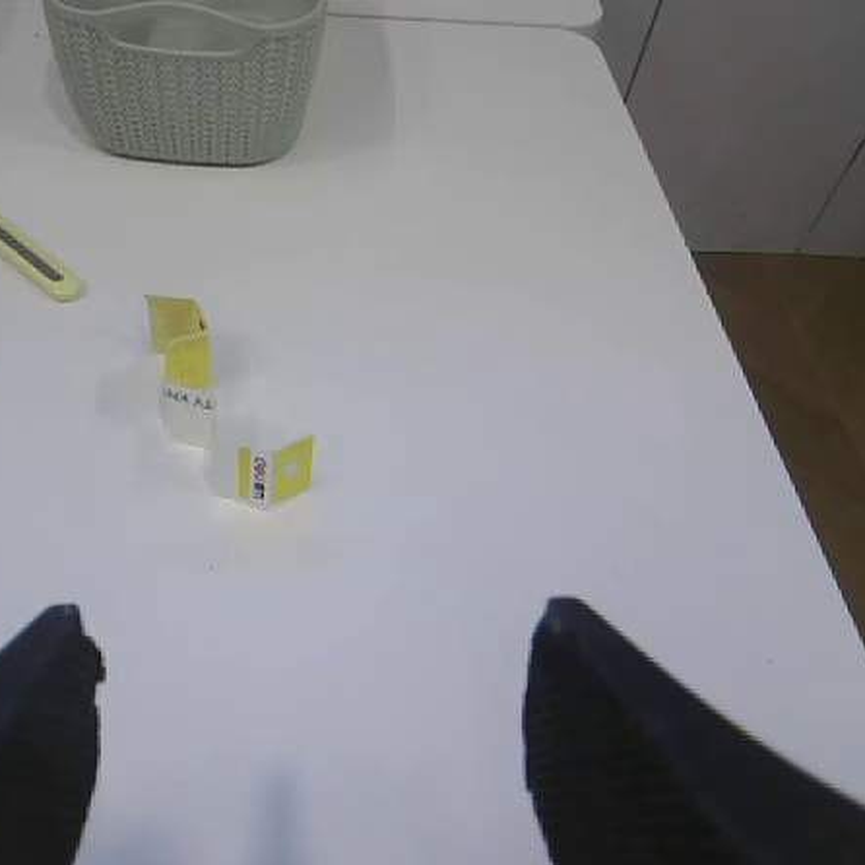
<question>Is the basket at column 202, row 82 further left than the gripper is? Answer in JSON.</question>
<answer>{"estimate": true}</answer>
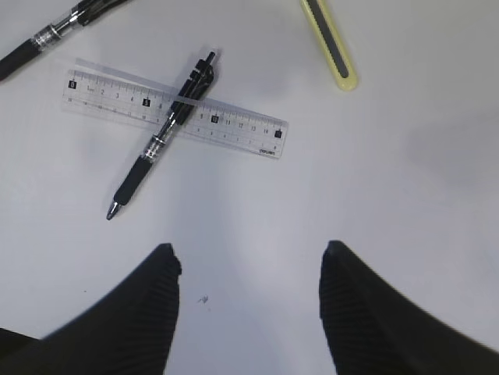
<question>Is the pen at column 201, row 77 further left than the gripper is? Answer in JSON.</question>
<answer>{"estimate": true}</answer>
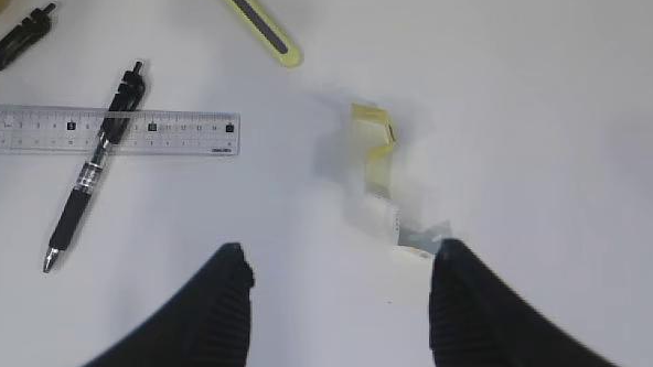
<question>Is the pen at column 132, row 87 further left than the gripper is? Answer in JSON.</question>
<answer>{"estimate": true}</answer>
